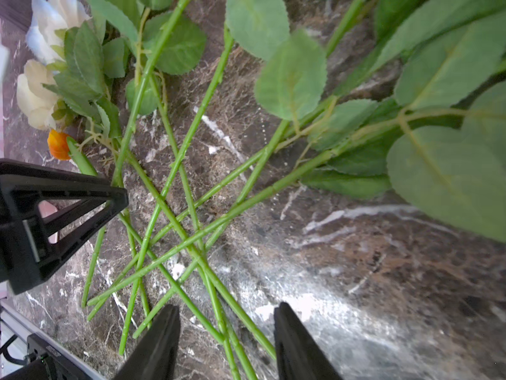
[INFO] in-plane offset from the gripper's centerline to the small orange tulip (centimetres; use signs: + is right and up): [-22.1, 2.1]
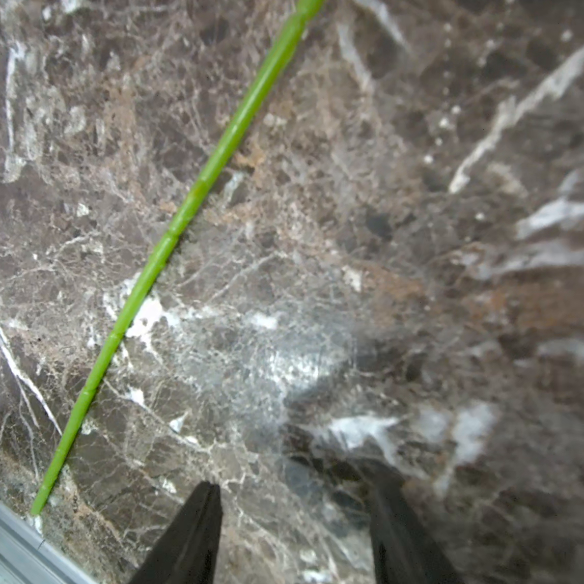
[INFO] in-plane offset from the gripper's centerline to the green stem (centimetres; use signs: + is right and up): [-0.4, 10.3]
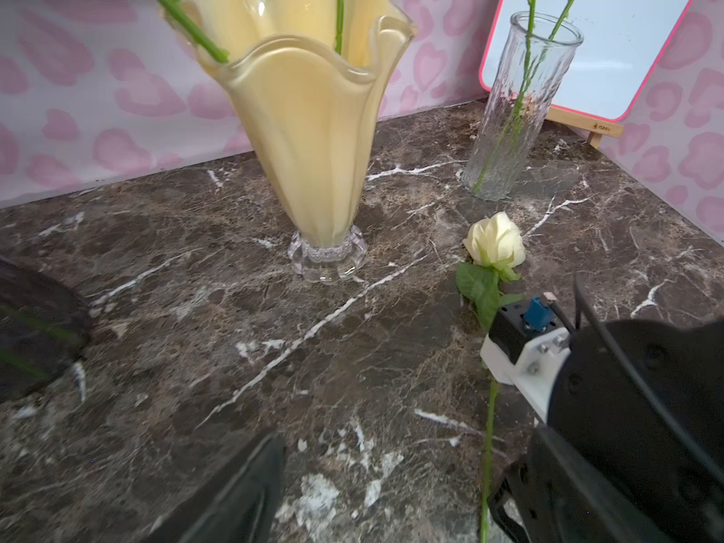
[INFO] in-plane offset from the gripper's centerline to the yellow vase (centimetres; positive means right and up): [-5.7, 9.3]
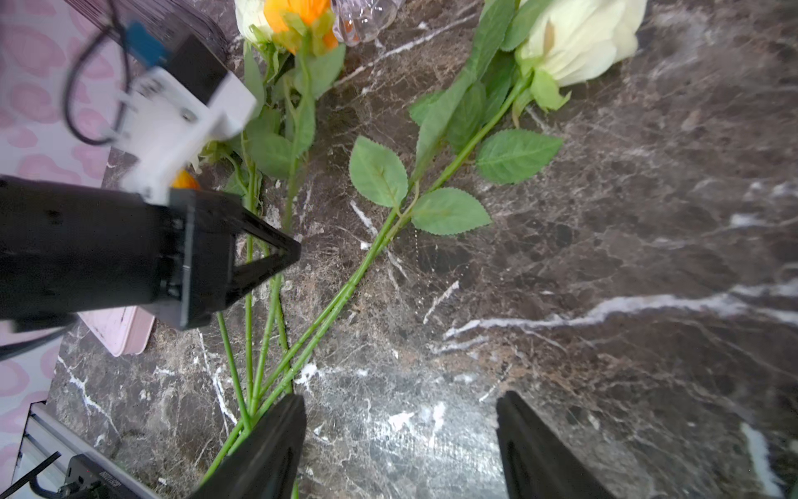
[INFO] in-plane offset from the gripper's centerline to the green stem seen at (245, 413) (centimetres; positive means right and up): [-13.8, -14.9]
